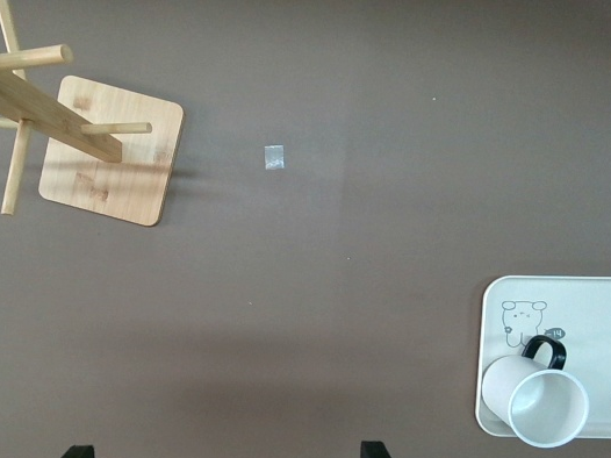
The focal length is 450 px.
Query: If the wooden block at <124, 191> were pushed directly away from the cup, would it move to the left or right in the image?
Result: Left
Query: Treating the image as a 2D array with row 0 at the bottom, is the wooden block at <124, 191> in a lower-numbered row than the cup?
Result: No
Query: Would the test x > width / 2 evaluate to true for the wooden block at <124, 191>?
Result: No
Query: Would pulling the cup to the right bring it closer to the centre of the photo?
Result: No
